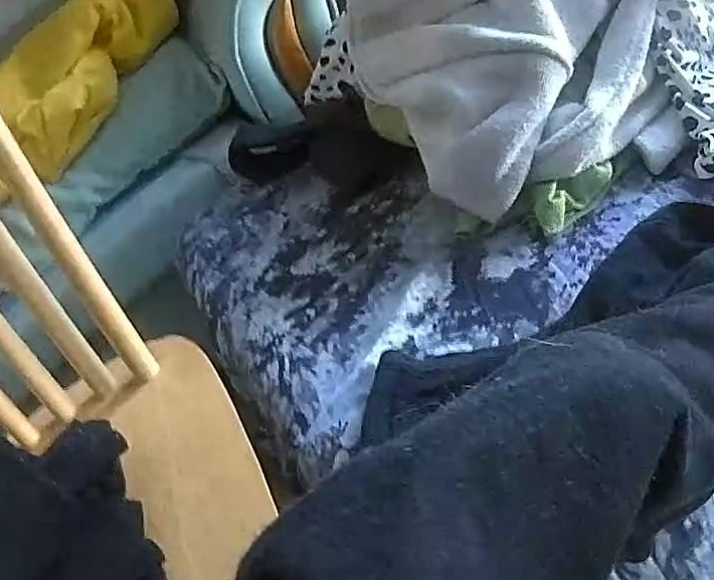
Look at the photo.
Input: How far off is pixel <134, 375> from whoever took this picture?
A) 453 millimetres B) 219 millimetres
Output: A) 453 millimetres
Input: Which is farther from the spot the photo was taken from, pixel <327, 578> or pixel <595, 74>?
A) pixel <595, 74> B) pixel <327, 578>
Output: A) pixel <595, 74>
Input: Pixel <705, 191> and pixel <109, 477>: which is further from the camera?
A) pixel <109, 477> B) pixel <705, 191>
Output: B) pixel <705, 191>
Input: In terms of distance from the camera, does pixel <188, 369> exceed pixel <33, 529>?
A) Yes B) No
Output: A) Yes
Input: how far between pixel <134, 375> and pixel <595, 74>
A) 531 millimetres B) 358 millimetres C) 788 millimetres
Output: B) 358 millimetres
